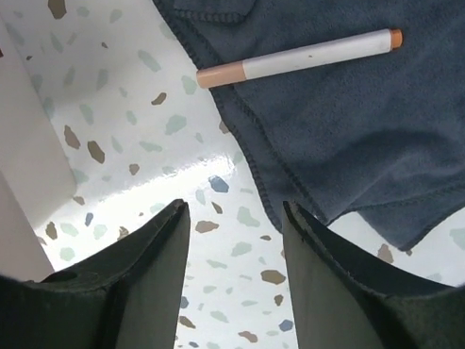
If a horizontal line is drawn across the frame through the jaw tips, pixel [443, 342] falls below it.
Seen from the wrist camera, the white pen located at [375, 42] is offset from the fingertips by 81 mm to the right.
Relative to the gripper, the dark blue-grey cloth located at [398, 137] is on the right.
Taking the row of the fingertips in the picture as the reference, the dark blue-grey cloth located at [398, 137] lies above it.
